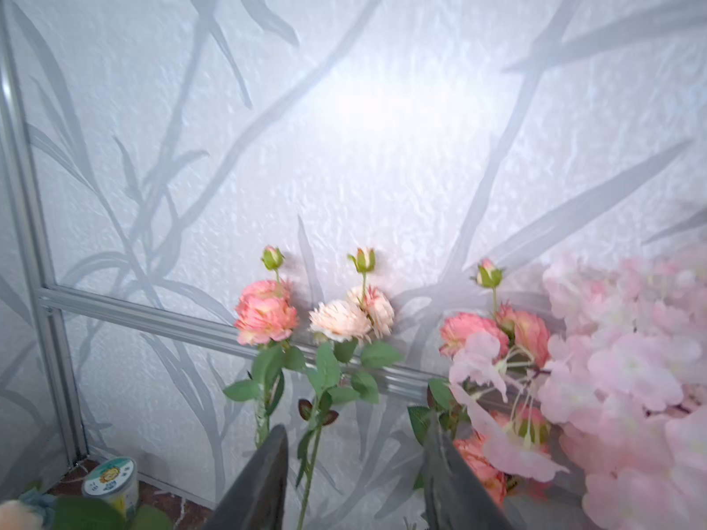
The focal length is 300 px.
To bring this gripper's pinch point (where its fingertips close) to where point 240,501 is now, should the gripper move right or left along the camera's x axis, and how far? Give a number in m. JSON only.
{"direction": "left", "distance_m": 0.025}

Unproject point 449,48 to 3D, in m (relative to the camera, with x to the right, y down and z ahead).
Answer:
(0.112, -0.237, 0.352)

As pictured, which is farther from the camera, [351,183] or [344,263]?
[344,263]

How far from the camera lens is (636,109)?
1.050 feet

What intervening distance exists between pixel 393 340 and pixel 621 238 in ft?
1.016

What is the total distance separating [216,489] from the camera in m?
0.645

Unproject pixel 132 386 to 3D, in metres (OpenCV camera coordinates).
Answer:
(-0.482, 0.247, 0.647)

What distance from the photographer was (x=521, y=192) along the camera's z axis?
1.212 ft

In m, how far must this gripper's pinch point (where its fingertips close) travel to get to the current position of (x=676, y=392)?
0.204

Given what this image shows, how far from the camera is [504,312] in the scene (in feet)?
1.261

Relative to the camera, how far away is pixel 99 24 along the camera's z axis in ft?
1.529

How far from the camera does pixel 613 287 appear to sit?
241mm

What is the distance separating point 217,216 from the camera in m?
0.497

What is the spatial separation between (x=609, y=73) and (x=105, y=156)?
2.428 feet

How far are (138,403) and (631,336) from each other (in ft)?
2.740

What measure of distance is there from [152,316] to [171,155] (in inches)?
11.11

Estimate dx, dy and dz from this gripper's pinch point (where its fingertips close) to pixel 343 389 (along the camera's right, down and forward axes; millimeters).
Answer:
(-11, 77, 234)

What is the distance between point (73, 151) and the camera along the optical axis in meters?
0.542

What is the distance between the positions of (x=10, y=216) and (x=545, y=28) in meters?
0.915

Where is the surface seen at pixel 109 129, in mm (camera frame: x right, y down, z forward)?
(-418, -216, 510)

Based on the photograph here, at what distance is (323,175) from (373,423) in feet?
1.279

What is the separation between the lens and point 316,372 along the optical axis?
351 millimetres

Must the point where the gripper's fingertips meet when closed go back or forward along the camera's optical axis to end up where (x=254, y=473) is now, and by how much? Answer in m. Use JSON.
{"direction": "back", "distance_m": 0.023}

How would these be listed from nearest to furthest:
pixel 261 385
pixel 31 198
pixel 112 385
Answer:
1. pixel 261 385
2. pixel 31 198
3. pixel 112 385

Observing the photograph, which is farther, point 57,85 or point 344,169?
point 57,85

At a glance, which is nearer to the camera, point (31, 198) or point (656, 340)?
point (656, 340)

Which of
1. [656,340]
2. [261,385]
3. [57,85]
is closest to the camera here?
[656,340]
